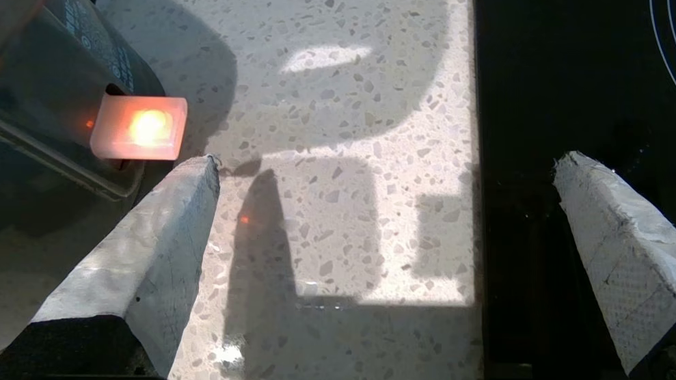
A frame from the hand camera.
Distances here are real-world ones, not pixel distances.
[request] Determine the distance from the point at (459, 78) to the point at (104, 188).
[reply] 12.5 cm
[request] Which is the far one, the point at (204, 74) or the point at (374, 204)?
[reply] the point at (204, 74)
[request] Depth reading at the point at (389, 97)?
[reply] 16.5 cm
